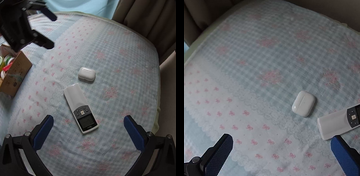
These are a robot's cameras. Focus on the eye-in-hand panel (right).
the white earbud case at pixel [303, 104] depth estimate: 0.264 m.
required jaw opening for the white earbud case at pixel [303, 104]: 0.045 m.
